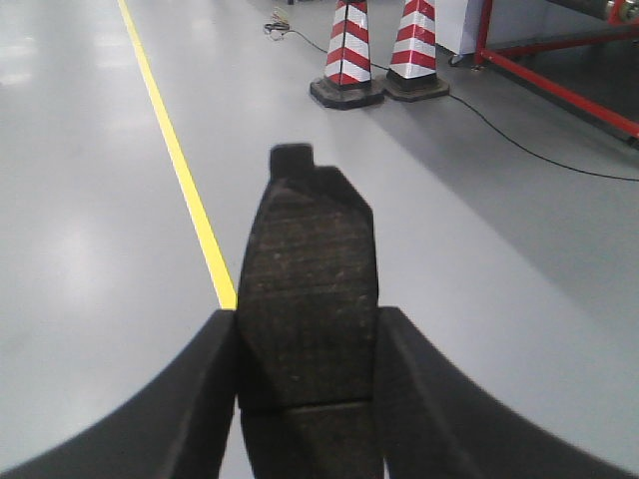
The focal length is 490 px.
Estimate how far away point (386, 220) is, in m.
1.869
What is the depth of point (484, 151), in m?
2.290
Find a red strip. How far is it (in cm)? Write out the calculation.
Location: (413, 57)
Edge pixels: (393, 56), (435, 61)
Size in the image = √((435 − 393)² + (61 − 56)²) = 42 px
Real size ≈ 23.7 cm
Depth = focal length × real size ÷ size in the image = 490 × 23.7 ÷ 42 = 276.5 cm
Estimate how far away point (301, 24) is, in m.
3.861
